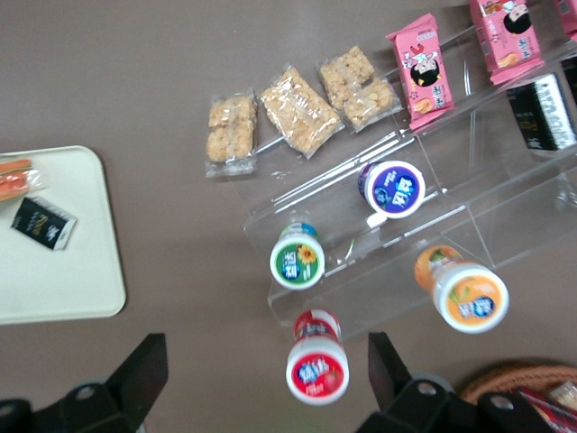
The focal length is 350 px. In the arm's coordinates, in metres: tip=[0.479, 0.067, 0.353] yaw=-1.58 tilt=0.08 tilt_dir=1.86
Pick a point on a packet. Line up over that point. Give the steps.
Packet: at (417, 49)
Going straight down, the gripper lands at: (299, 240)
Gap right in the picture ≈ 0.138 m
Gap up in the picture ≈ 0.207 m
Picture right, in the arm's axes = (cos(yaw), sin(yaw)) = (cos(-1.58), sin(-1.58)) = (-0.009, -1.000)
Picture up, in the arm's axes = (-sin(yaw), cos(yaw)) = (1.000, -0.009)
Move = gap right × picture right + gap up × picture up = 0.138 × (-0.009, -1.000) + 0.207 × (1.000, -0.009) = (0.206, -0.140) m
Target = tip + move = (0.479, 0.067) + (0.206, -0.140) = (0.685, -0.073) m
Distance to move = √(0.206² + (-0.140)²) = 0.249 m
Lined up before moving (within 0.02 m)? 0.249 ≥ 0.02, so no
